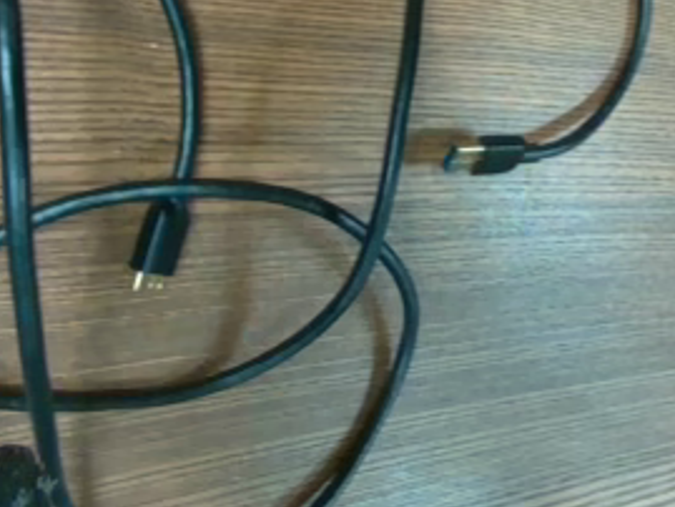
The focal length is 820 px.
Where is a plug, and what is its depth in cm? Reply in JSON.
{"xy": [161, 234], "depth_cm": 24.3}
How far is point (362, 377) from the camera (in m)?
0.292
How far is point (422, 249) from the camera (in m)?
0.299
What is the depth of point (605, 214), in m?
0.346
